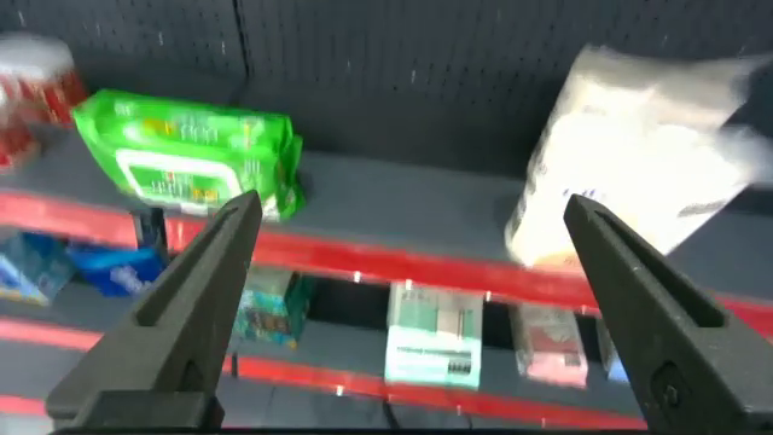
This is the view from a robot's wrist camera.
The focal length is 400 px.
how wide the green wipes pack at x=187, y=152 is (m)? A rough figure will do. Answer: 0.11
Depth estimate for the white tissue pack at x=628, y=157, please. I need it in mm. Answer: 306
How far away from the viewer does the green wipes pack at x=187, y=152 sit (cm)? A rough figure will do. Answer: 36
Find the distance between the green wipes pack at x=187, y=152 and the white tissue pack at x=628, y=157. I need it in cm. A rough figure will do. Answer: 37
